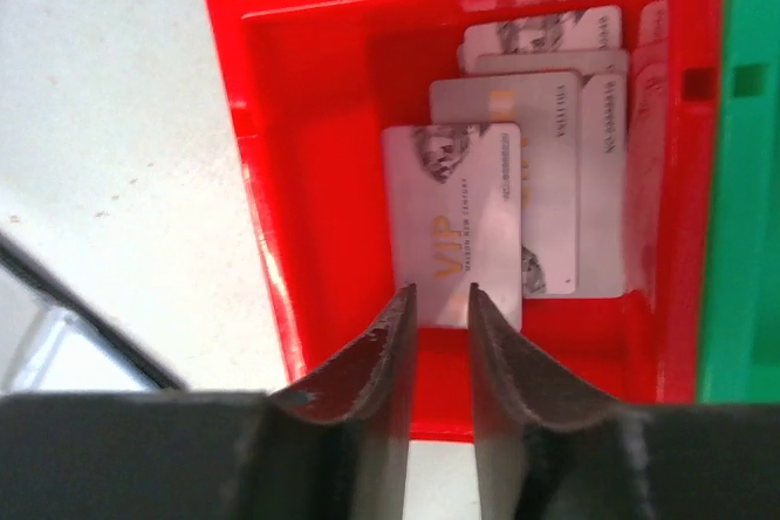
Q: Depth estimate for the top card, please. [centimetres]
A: ~20.4 cm.
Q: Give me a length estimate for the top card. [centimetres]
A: ~8.7 cm.
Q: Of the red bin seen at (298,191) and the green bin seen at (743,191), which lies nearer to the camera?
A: The green bin.
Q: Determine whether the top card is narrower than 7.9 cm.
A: Yes.
